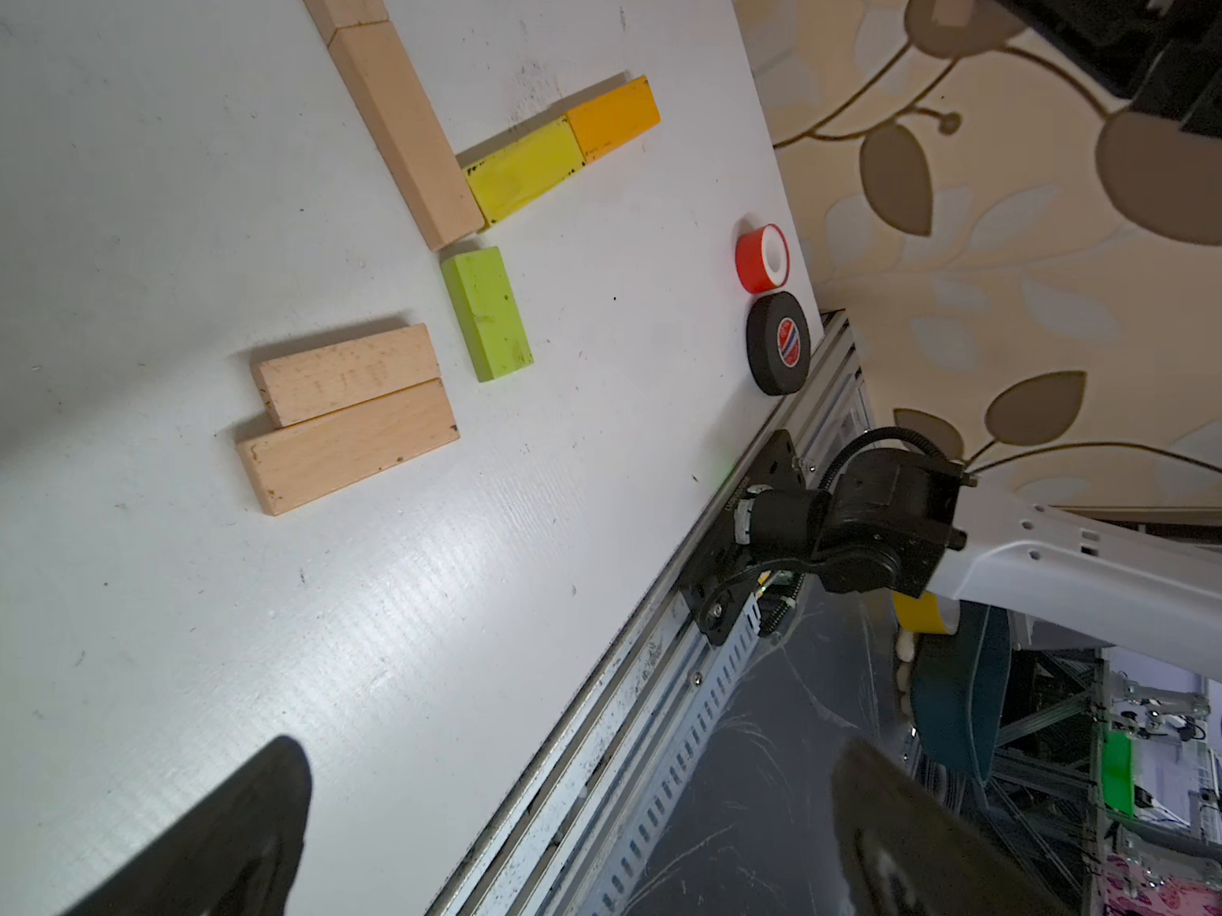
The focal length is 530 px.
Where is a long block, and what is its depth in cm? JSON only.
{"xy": [366, 49], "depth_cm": 23.3}
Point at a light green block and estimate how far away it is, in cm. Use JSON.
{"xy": [476, 279], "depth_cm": 26.8}
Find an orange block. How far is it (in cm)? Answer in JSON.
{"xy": [612, 118], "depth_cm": 33.6}
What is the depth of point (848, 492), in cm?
37.0
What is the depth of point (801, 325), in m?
0.494
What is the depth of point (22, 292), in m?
0.169
